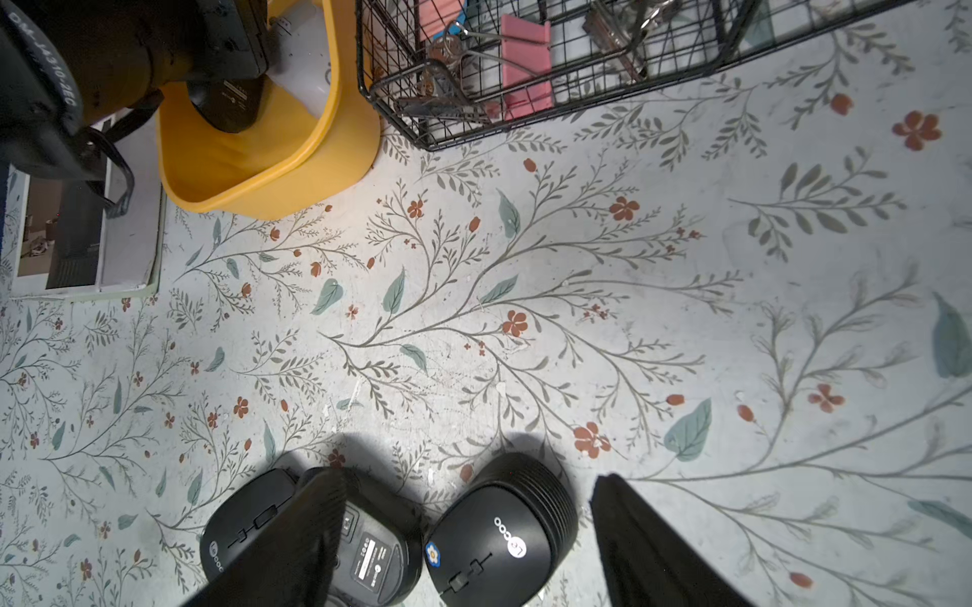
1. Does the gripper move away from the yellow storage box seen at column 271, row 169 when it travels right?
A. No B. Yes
B
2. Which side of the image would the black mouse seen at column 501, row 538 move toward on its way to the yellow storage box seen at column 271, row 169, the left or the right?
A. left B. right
A
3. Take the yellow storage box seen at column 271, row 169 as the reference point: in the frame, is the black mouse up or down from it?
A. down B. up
A
